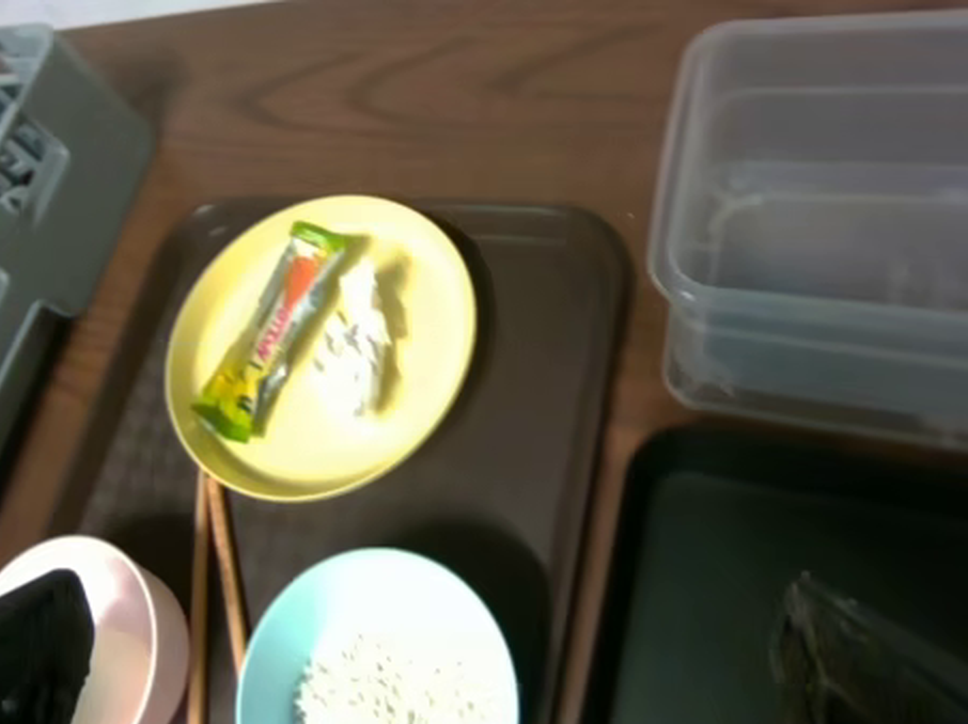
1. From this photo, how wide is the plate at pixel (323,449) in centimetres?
That'd be about 18.4 cm.
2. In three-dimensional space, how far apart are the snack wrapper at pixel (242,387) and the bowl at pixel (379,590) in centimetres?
They're about 14.7 cm apart.
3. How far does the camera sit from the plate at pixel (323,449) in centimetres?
The camera is 37.3 cm from the plate at pixel (323,449).
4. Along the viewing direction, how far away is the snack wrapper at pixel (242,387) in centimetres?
About 39.4 cm.
